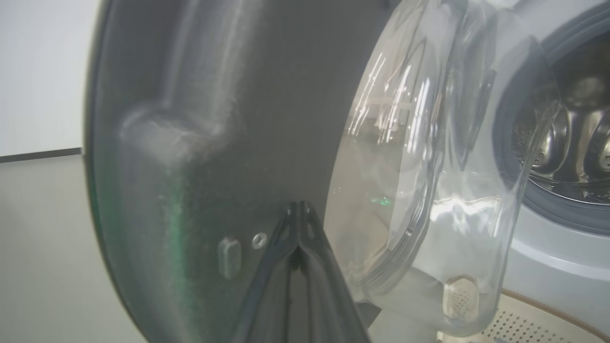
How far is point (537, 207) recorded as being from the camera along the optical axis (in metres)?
0.38

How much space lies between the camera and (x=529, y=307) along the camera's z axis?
414 millimetres

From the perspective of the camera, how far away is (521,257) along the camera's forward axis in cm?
41.2

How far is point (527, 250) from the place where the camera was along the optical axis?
40.6 cm

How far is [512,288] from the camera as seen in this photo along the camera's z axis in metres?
0.44

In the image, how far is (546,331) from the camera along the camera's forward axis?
40.3 centimetres

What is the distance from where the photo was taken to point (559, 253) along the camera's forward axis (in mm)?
380

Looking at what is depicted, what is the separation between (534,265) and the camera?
0.40 meters

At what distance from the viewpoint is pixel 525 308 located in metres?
0.42

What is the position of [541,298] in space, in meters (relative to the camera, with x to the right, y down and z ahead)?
(0.445, 0.249, 0.414)
